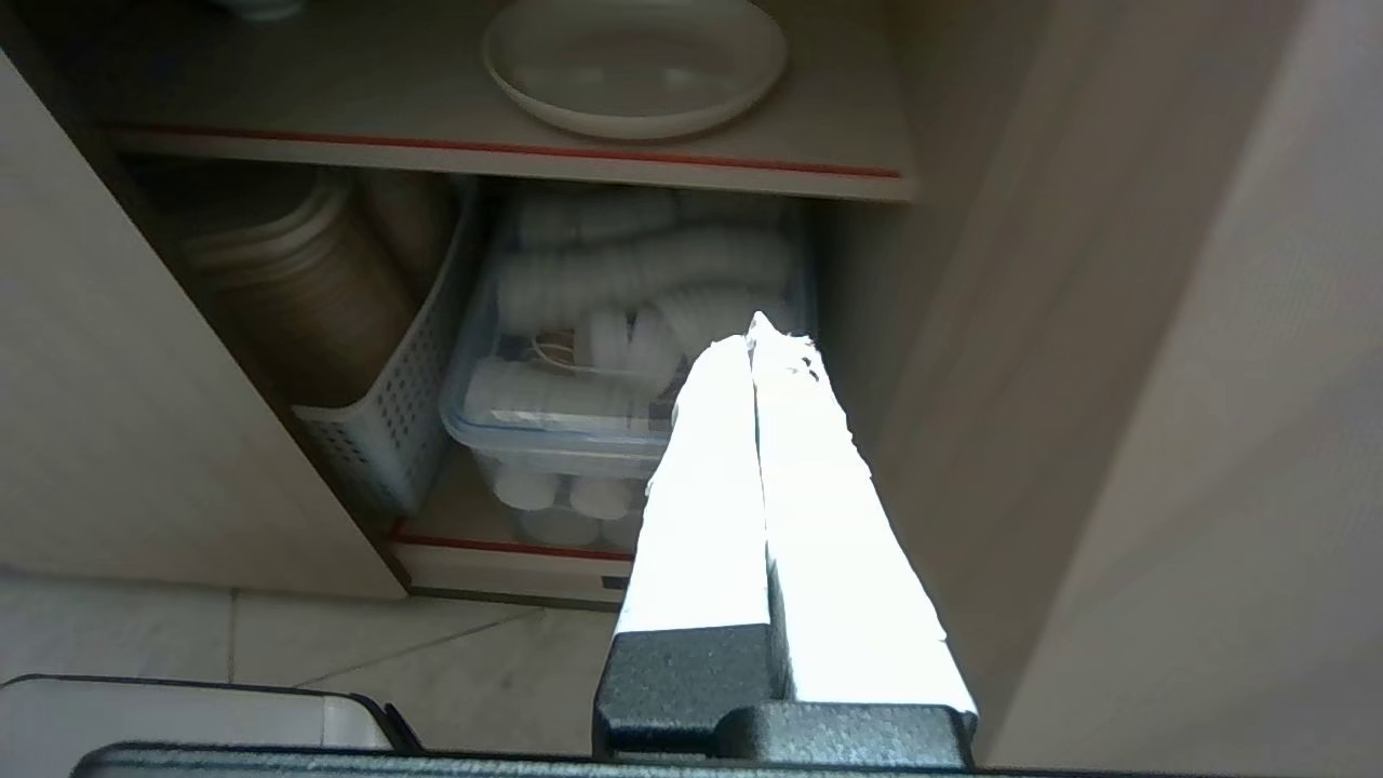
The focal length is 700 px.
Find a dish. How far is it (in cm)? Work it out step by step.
Position in the image: (634, 66)
Endpoints: (486, 70), (784, 70)
Span in pixels = 784 - 486 = 298 px
True span ≈ 19.5 cm
Depth = focal length × true span / span in pixels = 700 × 19.5 / 298 = 45.8 cm
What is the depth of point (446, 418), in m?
0.54
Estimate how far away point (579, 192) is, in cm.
72.6
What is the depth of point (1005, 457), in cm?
28.8
